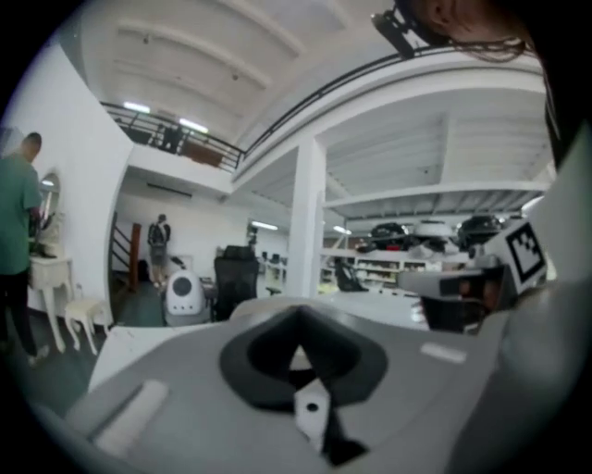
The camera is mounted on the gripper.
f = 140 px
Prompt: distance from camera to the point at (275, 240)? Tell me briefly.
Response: Maybe 6.59 metres.

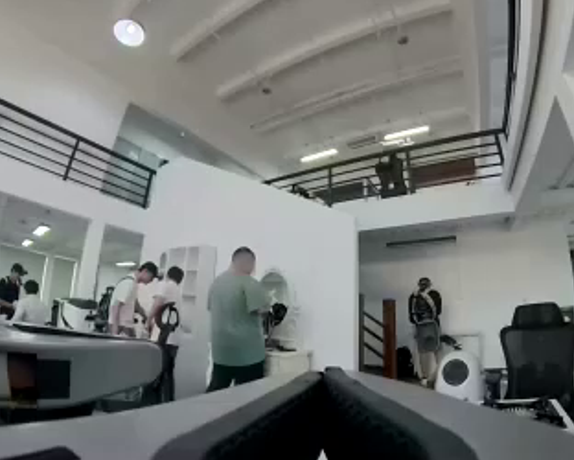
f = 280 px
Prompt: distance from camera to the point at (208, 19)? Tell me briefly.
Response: Maybe 4.81 metres.

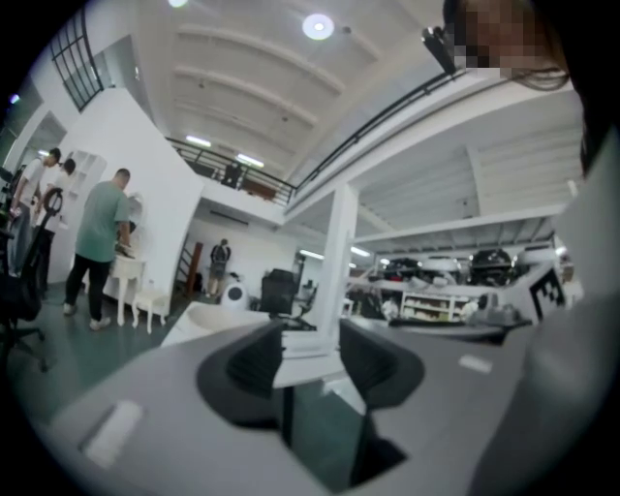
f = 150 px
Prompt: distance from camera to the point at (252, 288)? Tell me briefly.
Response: Maybe 4.36 metres.

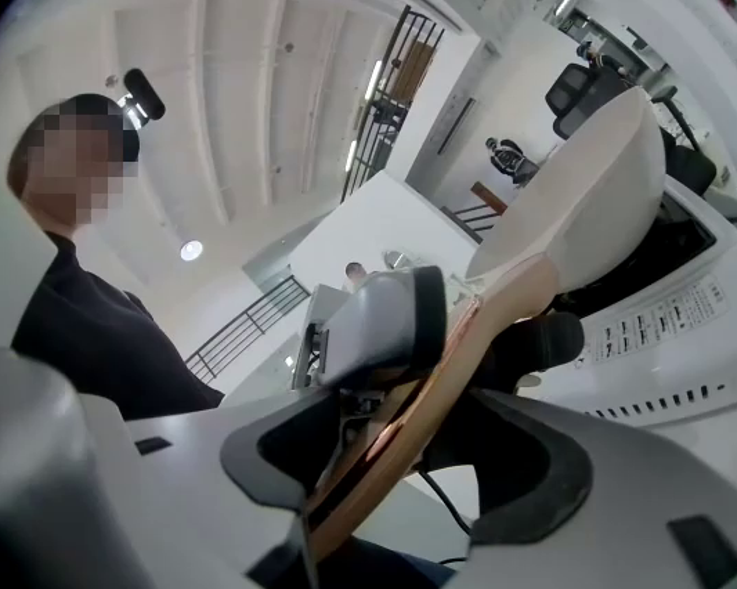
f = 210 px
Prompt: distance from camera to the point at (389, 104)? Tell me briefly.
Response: Maybe 2.87 metres.

